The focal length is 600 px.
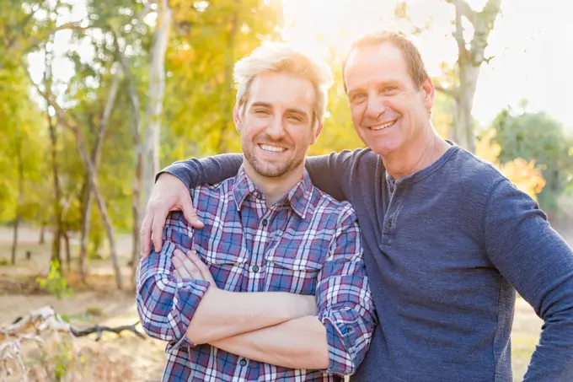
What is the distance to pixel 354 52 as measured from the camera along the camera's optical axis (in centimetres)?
236

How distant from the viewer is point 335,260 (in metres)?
2.28

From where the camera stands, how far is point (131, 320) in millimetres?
8875

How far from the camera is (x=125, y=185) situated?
19.2 m

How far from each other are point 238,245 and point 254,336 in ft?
1.28

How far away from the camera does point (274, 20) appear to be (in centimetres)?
820

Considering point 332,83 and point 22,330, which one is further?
point 22,330

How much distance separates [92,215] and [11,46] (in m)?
8.86

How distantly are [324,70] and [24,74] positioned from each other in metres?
13.2

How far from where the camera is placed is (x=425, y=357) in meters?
2.06

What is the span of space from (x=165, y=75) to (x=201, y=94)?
2.95 m

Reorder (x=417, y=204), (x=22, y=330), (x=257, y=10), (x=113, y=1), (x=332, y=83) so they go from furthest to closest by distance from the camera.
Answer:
(x=113, y=1) → (x=257, y=10) → (x=22, y=330) → (x=332, y=83) → (x=417, y=204)

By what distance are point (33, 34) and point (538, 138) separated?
10.1m

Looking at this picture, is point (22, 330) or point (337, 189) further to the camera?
point (22, 330)

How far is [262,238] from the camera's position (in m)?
2.37

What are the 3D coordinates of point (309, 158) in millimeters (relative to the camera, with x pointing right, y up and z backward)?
(111, 157, -2859)

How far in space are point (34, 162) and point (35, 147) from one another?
0.48 meters

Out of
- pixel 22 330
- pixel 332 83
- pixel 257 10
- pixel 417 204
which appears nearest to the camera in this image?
pixel 417 204

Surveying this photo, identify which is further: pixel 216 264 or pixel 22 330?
pixel 22 330

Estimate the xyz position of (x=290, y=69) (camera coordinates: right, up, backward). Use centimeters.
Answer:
(2, 49, -241)

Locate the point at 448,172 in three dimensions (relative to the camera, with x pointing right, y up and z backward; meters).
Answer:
(0.58, 0.07, -2.13)

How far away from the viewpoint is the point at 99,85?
14.9 meters

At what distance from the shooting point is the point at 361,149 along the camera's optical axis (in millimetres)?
2705
